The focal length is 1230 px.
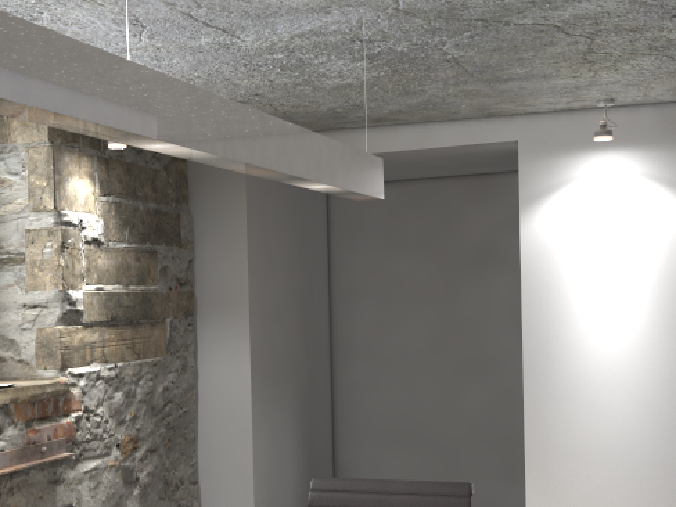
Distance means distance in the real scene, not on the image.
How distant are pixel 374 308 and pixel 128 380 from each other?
2.25 meters

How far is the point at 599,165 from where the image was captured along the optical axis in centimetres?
551

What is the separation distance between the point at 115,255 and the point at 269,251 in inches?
48.2

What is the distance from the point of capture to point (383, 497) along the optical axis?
3.49 metres

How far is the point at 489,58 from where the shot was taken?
4261 millimetres

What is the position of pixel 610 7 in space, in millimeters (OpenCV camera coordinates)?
(750, -680, 3574)

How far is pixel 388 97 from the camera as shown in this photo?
4.99 meters

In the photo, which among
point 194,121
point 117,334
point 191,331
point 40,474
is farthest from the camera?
point 191,331

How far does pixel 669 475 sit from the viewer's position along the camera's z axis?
5.39 metres

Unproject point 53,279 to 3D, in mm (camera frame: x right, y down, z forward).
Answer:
(-1117, 98, 4748)

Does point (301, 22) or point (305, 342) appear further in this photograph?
point (305, 342)

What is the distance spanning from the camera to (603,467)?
17.9 ft

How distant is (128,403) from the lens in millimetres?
5241

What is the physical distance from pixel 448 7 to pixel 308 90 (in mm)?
1320

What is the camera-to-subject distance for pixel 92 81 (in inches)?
69.7

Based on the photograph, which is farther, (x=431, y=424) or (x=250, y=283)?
(x=431, y=424)

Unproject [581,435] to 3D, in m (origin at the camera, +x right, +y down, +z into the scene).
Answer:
(1.06, 0.80, 5.49)

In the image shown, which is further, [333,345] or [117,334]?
[333,345]

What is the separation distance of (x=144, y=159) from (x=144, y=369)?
3.09ft

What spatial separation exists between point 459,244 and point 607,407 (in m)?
1.81

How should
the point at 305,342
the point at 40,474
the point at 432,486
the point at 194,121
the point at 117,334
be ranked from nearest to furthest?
1. the point at 194,121
2. the point at 432,486
3. the point at 40,474
4. the point at 117,334
5. the point at 305,342

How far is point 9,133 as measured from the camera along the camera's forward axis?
15.7ft

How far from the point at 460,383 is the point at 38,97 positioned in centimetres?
560
